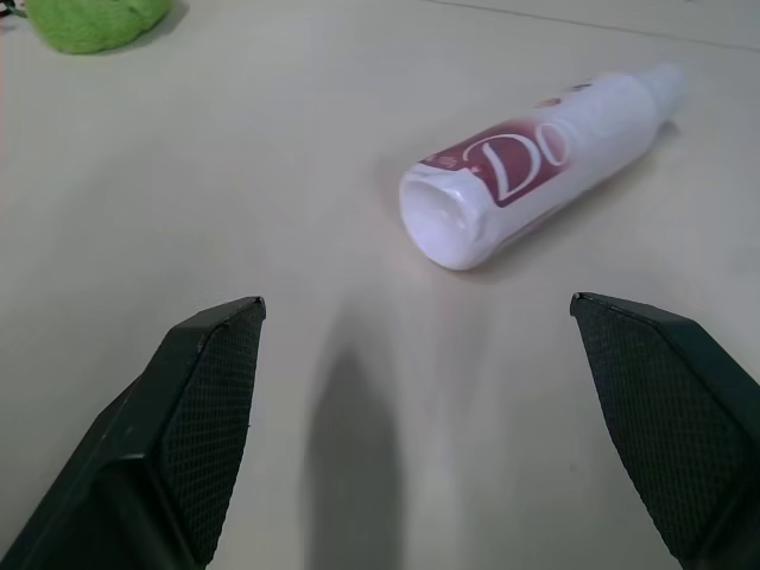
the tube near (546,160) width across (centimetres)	3.1
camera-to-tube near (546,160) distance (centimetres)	14.2
